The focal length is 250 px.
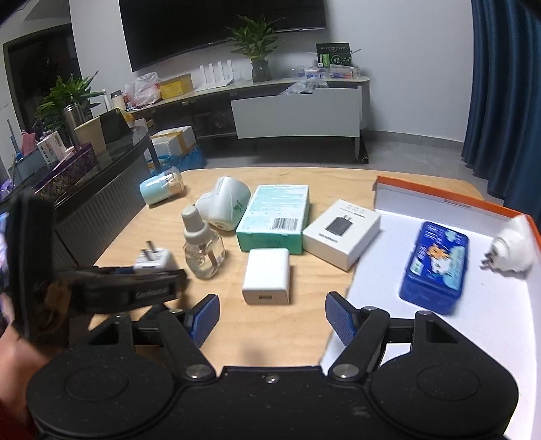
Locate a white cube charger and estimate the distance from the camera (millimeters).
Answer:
(267, 276), 219 millimeters

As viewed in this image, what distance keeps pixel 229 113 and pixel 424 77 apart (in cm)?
120.3

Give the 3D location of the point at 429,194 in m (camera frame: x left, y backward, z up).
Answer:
(-0.189, -0.261, 0.054)

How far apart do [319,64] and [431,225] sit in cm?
135.5

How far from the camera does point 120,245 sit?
1.098ft

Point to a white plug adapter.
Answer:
(511,250)

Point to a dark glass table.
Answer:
[101, 169]

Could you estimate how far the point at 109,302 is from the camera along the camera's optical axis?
147mm

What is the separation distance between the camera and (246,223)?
276mm

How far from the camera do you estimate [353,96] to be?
3.038ft

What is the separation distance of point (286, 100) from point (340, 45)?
0.53m

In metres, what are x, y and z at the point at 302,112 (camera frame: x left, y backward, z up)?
(-0.129, -1.039, 0.568)

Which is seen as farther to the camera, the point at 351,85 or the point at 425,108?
the point at 425,108

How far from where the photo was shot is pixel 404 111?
4.206ft

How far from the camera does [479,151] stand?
3.212ft

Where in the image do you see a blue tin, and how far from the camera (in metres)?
[434, 267], 0.188 metres

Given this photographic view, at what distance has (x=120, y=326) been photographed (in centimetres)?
7.3

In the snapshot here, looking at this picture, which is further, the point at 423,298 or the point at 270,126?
the point at 270,126

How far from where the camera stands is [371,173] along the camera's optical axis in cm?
38.6

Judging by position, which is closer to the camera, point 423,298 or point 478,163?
point 423,298

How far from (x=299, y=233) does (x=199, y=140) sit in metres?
1.56

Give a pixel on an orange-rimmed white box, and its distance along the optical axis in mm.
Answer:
(440,200), 257 mm
